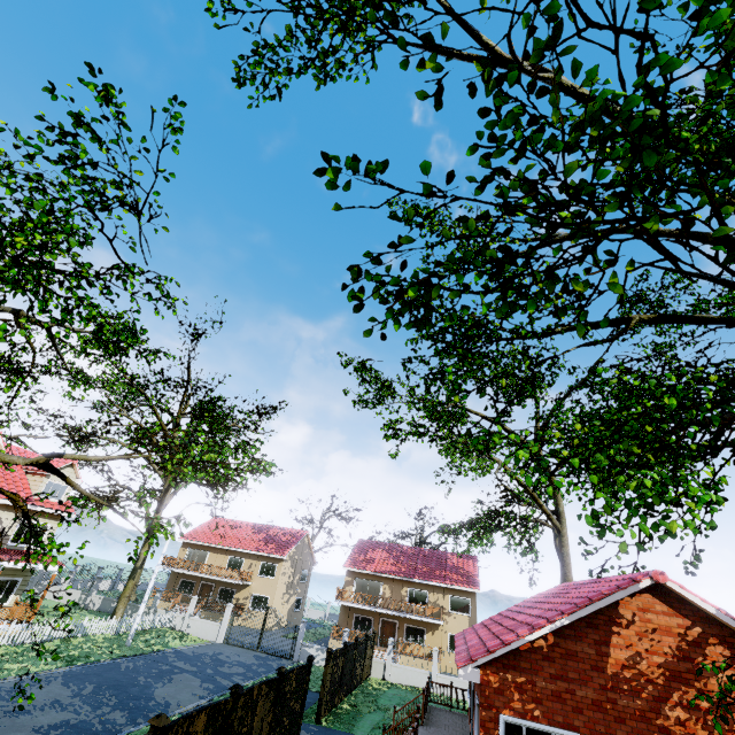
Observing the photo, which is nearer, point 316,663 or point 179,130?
point 179,130

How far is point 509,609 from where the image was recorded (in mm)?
18422

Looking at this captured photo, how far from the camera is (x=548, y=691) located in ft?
33.4

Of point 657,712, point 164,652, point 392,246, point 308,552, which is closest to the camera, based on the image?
point 392,246

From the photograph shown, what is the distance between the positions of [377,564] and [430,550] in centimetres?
694

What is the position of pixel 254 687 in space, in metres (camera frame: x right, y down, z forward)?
(-3.24, 9.16, 10.52)

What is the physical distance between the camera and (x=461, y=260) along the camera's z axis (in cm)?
291

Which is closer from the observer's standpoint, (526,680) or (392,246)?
(392,246)

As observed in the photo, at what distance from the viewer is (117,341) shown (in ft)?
38.2

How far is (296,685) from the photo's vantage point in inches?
527

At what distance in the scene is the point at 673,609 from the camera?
10570 mm

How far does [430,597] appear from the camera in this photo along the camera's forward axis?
3556 centimetres

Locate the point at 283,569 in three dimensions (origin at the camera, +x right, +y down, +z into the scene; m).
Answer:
(-9.18, 21.92, 39.97)

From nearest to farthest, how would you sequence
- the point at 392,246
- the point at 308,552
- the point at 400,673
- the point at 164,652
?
1. the point at 392,246
2. the point at 164,652
3. the point at 400,673
4. the point at 308,552

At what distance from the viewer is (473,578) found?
120ft

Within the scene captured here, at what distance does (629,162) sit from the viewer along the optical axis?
2518 millimetres

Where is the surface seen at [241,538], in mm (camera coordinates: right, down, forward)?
(-14757, 20013, 43125)

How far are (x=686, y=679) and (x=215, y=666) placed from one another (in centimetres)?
2327

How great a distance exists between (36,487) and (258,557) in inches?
943

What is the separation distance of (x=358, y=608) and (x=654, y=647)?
31.8m

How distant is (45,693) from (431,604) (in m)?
29.7

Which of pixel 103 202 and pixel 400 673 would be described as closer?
pixel 103 202

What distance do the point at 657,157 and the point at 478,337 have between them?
6770 millimetres
